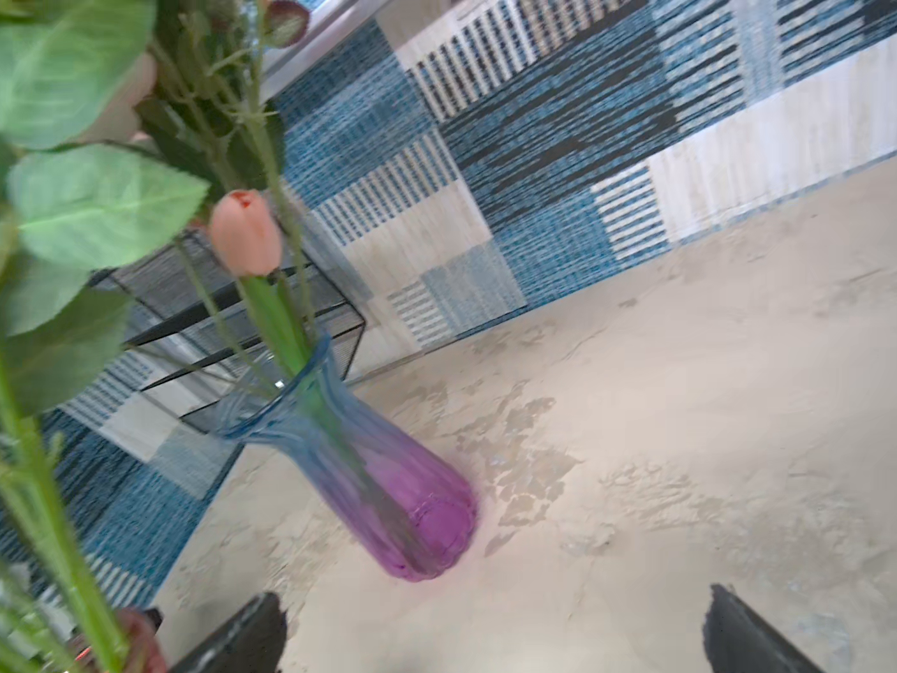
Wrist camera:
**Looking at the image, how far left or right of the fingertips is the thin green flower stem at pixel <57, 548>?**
It's 0.174m left.

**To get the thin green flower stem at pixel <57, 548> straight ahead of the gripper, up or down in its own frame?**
The gripper should go down.

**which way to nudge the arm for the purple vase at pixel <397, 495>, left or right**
Confirmed: left.

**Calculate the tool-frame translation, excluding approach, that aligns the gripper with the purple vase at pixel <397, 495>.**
You'd move 0.075m left and 0.149m down.

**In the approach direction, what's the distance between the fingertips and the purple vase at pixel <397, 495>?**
Still 0.210m.

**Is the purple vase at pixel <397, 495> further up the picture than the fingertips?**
Yes.

